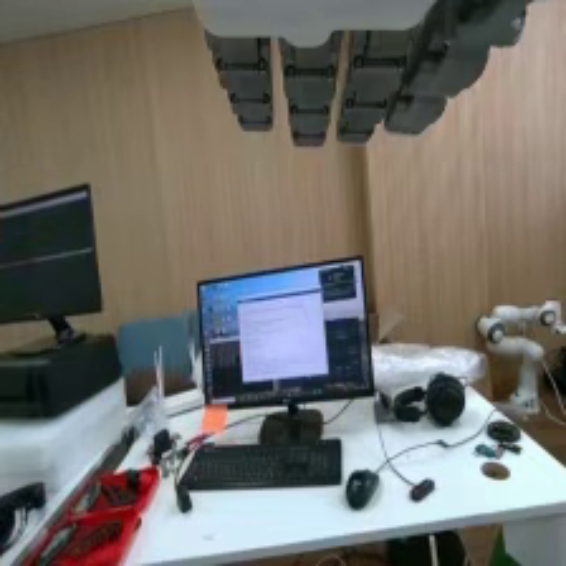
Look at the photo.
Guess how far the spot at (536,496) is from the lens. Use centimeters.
73.4 cm
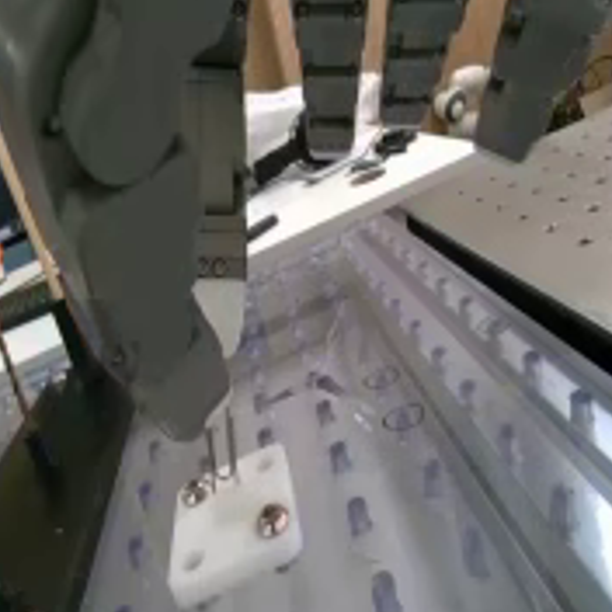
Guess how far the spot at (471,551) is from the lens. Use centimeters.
12.2 cm
